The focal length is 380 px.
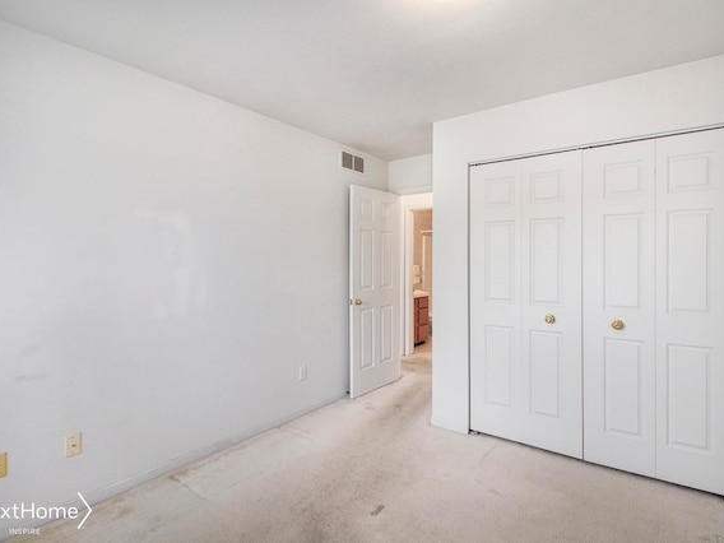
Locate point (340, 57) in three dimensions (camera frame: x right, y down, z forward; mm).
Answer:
(-118, -1201, 2121)

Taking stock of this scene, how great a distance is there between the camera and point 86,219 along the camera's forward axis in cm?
207

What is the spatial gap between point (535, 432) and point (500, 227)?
1.51m

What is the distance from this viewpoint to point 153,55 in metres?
2.11

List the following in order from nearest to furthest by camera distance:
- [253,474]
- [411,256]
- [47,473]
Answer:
[47,473] < [253,474] < [411,256]

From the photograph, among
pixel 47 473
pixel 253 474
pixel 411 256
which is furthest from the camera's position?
pixel 411 256

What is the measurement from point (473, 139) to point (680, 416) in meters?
2.25

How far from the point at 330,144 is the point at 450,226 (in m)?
1.44

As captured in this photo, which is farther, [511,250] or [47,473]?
[511,250]

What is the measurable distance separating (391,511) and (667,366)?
6.07 feet

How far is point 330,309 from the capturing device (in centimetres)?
364

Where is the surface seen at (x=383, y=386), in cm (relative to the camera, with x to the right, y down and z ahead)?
(23, 124, 404)

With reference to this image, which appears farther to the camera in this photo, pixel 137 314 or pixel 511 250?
pixel 511 250

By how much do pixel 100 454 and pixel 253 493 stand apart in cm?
88

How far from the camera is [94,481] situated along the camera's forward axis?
6.86ft

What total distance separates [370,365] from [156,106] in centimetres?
286

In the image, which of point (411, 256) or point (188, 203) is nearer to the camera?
point (188, 203)

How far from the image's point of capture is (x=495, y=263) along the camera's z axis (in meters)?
2.87

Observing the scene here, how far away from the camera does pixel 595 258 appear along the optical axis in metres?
2.49

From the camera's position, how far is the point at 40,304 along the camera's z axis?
1918 millimetres

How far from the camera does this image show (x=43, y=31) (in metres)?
1.89

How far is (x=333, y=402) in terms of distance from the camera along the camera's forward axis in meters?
3.62

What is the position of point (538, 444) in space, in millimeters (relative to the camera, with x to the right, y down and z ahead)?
(1263, 1236, 2695)
